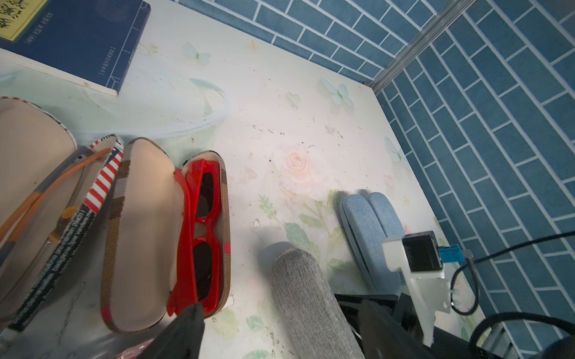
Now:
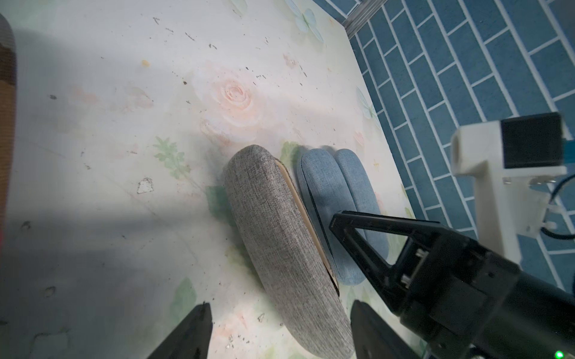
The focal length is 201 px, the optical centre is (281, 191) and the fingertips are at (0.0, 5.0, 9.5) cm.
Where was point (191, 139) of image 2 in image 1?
[275, 194]
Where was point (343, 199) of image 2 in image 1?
[375, 231]
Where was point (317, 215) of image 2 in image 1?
[355, 240]
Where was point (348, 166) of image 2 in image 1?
[379, 205]
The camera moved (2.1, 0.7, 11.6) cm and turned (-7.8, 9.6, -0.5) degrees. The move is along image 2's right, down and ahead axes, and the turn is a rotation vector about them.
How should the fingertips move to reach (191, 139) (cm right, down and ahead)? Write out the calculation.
Match in image 1: (275, 194)
Lens distortion: small
Corrected for the turn = (275, 194) rotated by (7.8, -9.6, 0.5) degrees = (241, 166)
Disparity in x = 241 - 191 = 50 px
Pixels from centre = 241 - 281 = -40 px
Depth = (focal length × move right - pixels from centre × move ahead) / disparity = (201 × 2.1 - (-40) × 11.6) / 50 = (422.1 - (-464)) / 50 = 886.1 / 50 = 17.7 cm
Right of the camera ≈ -7.9 cm
Down from the camera ≈ -4.4 cm
Offset = (right, down, depth) - fingertips = (-7.9, -4.4, 17.7) - (0.0, 5.0, 9.5) = (-7.9, -9.4, 8.2) cm
Between the fingers? no
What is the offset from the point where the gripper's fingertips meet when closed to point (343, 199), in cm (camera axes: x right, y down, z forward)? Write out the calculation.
Match in image 1: (375, 231)
Lens distortion: small
Corrected for the turn = (375, 231) rotated by (7.8, -9.6, 0.5) degrees = (335, 202)
Disparity in x = 335 - 343 = -8 px, too small to triangulate
Depth ≈ 24.3 cm
Right of the camera ≈ 7.6 cm
Down from the camera ≈ 0.8 cm
Offset = (right, down, depth) - fingertips = (7.6, 0.8, 24.3) - (0.0, 5.0, 9.5) = (7.6, -4.2, 14.8) cm
Between the fingers? no
